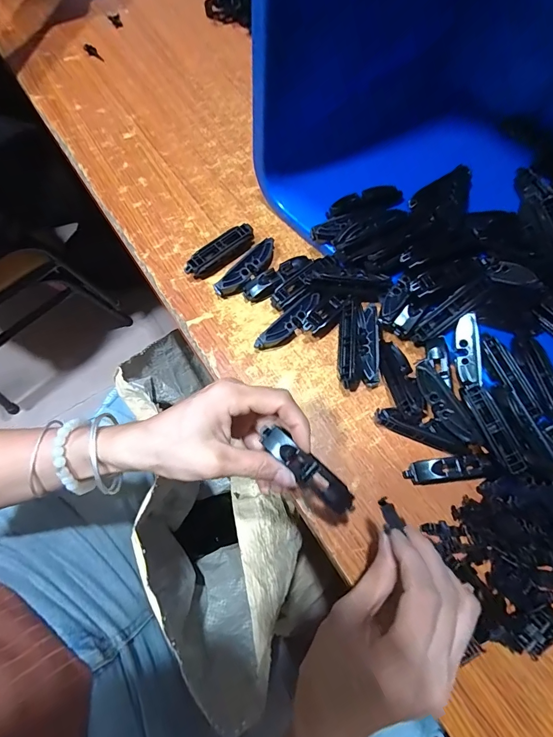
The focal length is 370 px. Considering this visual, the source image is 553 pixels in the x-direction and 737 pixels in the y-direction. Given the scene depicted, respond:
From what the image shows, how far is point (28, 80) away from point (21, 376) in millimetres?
697

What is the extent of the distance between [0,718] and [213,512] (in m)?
0.37

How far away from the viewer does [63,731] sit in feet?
0.85

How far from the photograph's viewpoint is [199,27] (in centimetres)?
52.1

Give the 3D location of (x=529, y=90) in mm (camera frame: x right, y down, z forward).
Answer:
(305, -335, 445)

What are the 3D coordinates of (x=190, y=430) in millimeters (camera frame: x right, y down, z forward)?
(-53, 38, 227)

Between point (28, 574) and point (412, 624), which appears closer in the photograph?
point (412, 624)

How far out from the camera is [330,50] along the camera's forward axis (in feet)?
1.05

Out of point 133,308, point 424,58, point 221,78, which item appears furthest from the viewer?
point 133,308

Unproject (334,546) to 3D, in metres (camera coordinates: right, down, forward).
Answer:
(0.046, 0.141, 0.293)

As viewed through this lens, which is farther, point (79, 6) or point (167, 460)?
point (79, 6)

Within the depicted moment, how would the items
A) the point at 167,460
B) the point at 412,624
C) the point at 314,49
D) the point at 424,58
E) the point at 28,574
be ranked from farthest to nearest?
the point at 424,58 → the point at 28,574 → the point at 314,49 → the point at 167,460 → the point at 412,624

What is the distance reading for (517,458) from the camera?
0.952 ft

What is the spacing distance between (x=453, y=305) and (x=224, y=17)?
525 millimetres

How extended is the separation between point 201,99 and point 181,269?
25.0cm

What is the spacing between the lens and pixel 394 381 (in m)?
0.33

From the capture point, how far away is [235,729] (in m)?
0.27

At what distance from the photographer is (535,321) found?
0.34 meters

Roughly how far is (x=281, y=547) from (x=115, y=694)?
17.8 cm

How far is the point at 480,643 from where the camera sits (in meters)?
0.27

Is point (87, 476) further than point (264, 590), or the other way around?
point (264, 590)

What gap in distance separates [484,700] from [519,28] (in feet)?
2.03

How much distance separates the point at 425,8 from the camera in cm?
33.9
